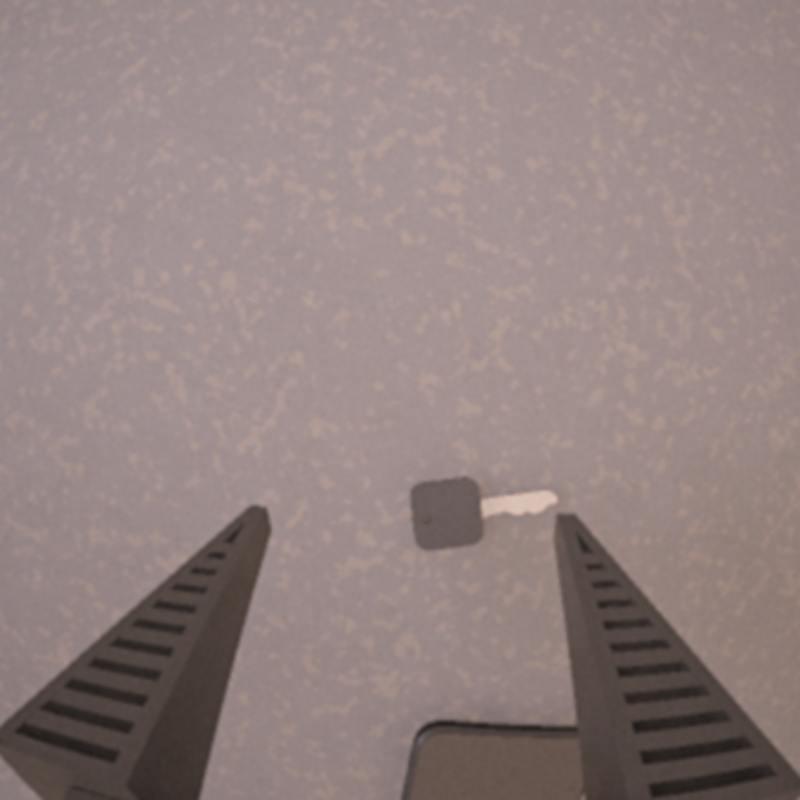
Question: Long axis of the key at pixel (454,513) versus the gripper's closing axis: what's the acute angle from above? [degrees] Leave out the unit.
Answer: 6

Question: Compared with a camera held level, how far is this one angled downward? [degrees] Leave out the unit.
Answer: 86

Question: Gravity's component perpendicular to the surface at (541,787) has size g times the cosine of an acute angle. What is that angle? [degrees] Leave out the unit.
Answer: 0

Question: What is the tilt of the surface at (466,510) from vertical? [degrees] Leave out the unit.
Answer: 90

